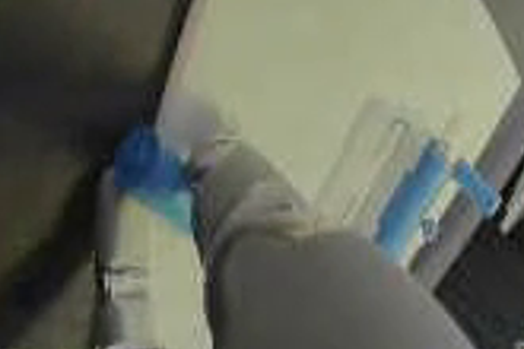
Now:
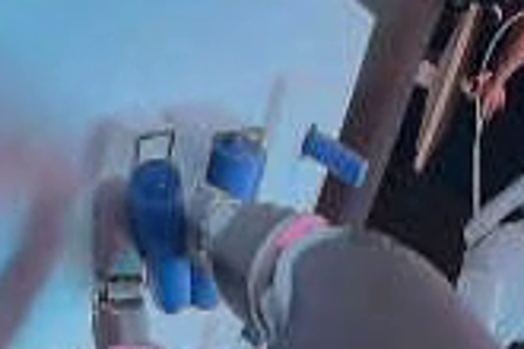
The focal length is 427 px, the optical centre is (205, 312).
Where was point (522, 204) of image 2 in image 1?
out of view
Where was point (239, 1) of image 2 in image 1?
[455, 41]
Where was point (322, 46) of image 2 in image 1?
[484, 90]
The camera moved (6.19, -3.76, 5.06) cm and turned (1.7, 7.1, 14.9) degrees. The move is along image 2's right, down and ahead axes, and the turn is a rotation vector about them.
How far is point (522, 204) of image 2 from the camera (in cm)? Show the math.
In image 1: out of view, so can't triangulate
Depth by eye: about 33.9 cm
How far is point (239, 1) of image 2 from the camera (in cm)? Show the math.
In image 1: (455, 41)
Lens distortion: too large to triangulate
Depth by eye: about 15.5 cm
